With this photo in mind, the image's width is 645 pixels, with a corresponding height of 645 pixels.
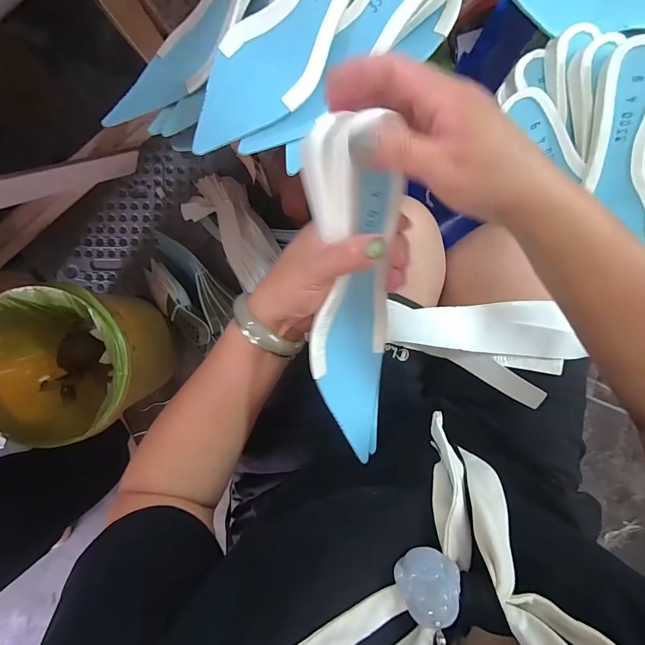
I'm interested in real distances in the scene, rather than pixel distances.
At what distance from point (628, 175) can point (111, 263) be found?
0.953m

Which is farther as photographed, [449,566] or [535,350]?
[535,350]

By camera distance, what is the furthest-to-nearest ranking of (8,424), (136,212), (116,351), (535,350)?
(136,212) > (8,424) > (116,351) > (535,350)

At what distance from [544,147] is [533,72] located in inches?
3.45

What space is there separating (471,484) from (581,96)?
403 millimetres

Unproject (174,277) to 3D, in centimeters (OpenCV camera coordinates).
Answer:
(-32.9, -10.0, 79.5)

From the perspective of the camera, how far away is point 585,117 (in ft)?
1.224

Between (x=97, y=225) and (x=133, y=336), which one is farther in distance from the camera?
(x=97, y=225)

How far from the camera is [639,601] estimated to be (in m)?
0.172

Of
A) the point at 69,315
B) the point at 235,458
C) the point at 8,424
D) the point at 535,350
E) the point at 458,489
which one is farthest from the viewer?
the point at 69,315

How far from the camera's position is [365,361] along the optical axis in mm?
309

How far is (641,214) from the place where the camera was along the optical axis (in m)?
0.386

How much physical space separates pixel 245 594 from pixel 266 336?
168mm

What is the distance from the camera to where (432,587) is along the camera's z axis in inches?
7.10

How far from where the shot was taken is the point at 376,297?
0.991ft

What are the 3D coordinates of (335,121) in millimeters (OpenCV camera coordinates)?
(8, -126, 224)

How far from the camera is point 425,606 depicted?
0.175m

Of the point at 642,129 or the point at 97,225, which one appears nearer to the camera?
the point at 642,129

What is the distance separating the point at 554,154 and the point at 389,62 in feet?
0.927

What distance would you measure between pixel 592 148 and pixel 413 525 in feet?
1.359

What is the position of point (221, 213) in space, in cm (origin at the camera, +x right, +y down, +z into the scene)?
(-20.6, -22.3, 73.1)

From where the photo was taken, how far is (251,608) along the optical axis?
17.8 centimetres

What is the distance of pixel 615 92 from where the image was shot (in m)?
0.349
